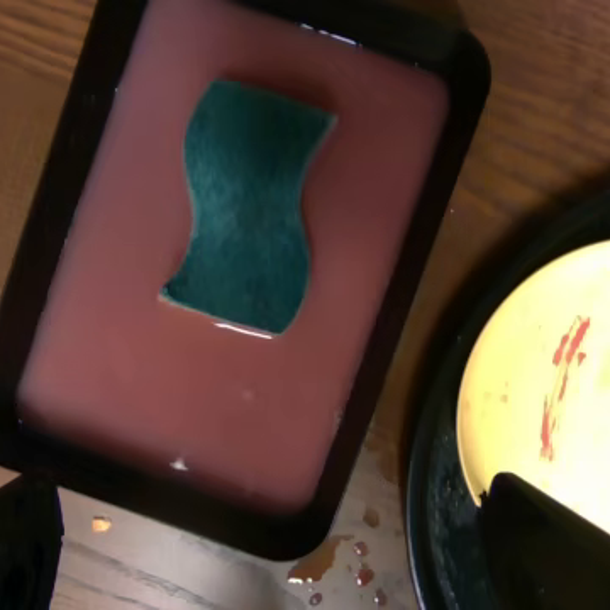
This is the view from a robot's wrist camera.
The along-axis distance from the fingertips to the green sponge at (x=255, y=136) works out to 20.6 cm.
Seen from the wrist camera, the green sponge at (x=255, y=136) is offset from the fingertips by 0.8 cm left.
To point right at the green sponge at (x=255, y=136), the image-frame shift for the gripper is up.
